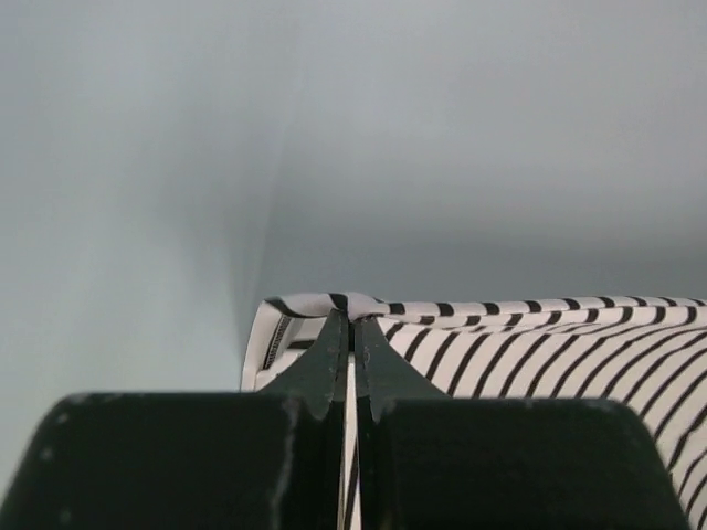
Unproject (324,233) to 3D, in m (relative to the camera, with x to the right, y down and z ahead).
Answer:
(-0.018, -0.019, 0.255)

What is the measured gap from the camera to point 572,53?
0.290 m

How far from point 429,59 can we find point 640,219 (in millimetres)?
192

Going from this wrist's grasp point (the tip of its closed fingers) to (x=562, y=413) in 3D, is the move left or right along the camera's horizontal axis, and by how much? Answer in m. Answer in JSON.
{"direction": "right", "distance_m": 0.018}

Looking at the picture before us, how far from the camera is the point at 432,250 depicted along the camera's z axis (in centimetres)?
27.2

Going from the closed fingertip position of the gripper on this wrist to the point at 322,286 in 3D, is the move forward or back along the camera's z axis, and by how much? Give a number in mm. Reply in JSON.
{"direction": "forward", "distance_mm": 106}

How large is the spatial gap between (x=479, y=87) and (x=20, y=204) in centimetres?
26.4

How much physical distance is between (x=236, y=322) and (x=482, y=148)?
185 millimetres

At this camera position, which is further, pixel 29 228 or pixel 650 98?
pixel 650 98

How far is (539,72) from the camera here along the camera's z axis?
0.284m

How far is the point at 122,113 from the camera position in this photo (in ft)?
0.731

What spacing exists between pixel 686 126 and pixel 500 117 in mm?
158

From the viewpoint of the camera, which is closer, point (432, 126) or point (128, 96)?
point (128, 96)

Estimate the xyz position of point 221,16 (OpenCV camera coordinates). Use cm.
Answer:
(-7.1, -13.3, 23.2)

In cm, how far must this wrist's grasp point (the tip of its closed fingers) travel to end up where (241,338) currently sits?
11.8

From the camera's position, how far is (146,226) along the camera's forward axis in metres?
0.232

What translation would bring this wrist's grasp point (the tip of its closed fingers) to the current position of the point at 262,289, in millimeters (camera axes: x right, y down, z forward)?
(-51, -4, 99)

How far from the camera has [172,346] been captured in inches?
9.39

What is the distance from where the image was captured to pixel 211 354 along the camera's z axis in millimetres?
243

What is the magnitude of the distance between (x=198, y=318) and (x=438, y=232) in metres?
0.151

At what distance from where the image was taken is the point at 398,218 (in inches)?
10.44

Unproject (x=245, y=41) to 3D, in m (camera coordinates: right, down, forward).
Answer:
(-0.059, -0.121, 0.236)

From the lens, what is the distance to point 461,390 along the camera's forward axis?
0.264 metres

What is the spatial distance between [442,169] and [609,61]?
14.9 centimetres

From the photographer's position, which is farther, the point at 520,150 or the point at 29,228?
the point at 520,150
